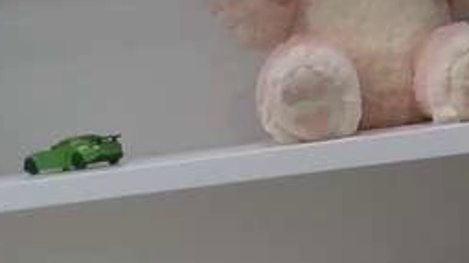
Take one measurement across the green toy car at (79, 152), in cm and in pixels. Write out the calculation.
Actual size ≈ 7.7 cm
Edge pixels: (25, 159), (121, 147)
Apparent size = √((121 - 25)² + (159 - 147)²) = 97 px
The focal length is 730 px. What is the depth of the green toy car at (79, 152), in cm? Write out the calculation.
Depth = focal length · actual size / apparent size = 730 · 7.7 / 97 = 57.9 cm
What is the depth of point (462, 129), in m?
0.45
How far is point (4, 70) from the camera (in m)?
0.70
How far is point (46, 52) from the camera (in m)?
0.69
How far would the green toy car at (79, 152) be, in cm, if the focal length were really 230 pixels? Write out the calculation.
Depth = focal length · actual size / apparent size = 230 · 7.7 / 97 = 18.3 cm
